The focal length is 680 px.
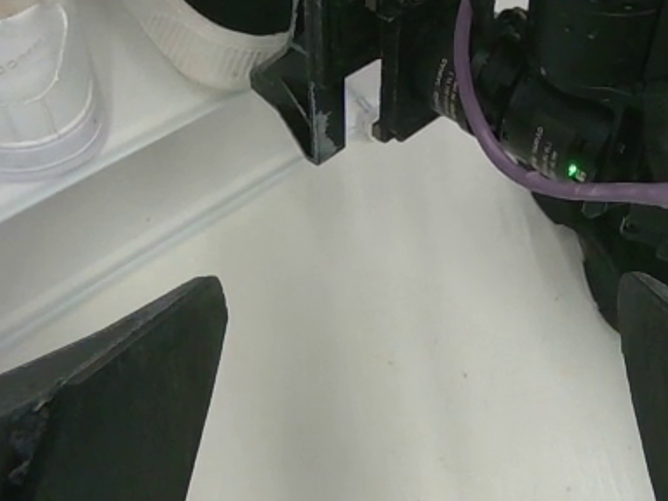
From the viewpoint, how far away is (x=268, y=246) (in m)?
0.550

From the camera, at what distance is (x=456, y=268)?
0.571 metres

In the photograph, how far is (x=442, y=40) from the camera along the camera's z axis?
30.7 cm

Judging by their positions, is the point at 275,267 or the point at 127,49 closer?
the point at 127,49

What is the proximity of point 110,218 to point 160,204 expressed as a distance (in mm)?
37

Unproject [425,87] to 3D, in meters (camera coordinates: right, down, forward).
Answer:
(0.044, -0.078, 0.319)

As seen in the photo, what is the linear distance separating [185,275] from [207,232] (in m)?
0.039

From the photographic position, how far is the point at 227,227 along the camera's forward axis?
550 millimetres

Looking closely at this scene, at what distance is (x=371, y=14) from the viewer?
303 mm

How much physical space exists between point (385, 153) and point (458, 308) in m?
0.152

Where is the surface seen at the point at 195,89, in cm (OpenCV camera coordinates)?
(-8.1, -9.5, 40.9)

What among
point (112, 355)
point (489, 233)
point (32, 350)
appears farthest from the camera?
point (489, 233)

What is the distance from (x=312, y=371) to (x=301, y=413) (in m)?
0.031

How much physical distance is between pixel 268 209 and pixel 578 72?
1.157 ft

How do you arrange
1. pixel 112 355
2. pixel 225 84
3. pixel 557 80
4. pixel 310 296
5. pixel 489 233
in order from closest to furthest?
1. pixel 112 355
2. pixel 557 80
3. pixel 225 84
4. pixel 310 296
5. pixel 489 233

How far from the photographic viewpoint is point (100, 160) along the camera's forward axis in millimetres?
390

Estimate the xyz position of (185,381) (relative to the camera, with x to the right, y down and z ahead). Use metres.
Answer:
(-0.026, 0.024, 0.130)

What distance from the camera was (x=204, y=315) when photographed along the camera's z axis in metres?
0.139

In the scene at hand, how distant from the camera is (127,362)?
10.6 centimetres

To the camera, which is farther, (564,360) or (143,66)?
(564,360)

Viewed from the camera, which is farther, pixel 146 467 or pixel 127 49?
pixel 127 49

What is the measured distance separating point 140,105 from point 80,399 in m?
0.336

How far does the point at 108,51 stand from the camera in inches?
16.35
